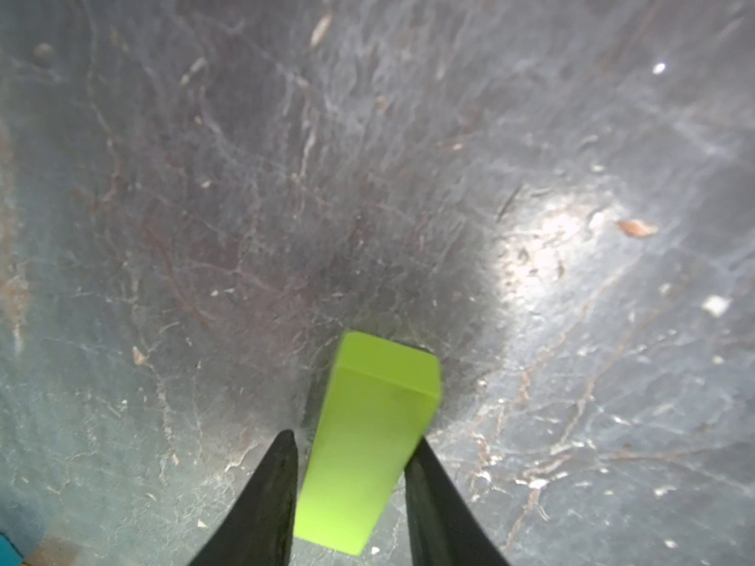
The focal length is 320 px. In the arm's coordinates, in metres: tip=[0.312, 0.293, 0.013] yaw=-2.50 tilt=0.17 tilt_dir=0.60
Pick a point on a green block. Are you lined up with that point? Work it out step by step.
Green block: at (383, 395)
Where the gripper would land: (354, 455)
Error right in the image ≈ 0.008 m
Error up in the image ≈ 0.031 m
Image right, in the arm's axes = (cos(yaw), sin(yaw)) = (cos(-2.50), sin(-2.50)) = (-0.801, -0.598)
Image up, in the arm's axes = (-sin(yaw), cos(yaw)) = (0.598, -0.801)
Move = error right × image right + error up × image up = 0.008 × (-0.801, -0.598) + 0.031 × (0.598, -0.801) = (0.012, -0.030) m
Goal = tip + move = (0.312, 0.293) + (0.012, -0.030) = (0.324, 0.263) m
Distance to move = √(0.012² + (-0.030)²) = 0.032 m
Lined up (within 0.02 m)? 0.032 ≥ 0.02, so no
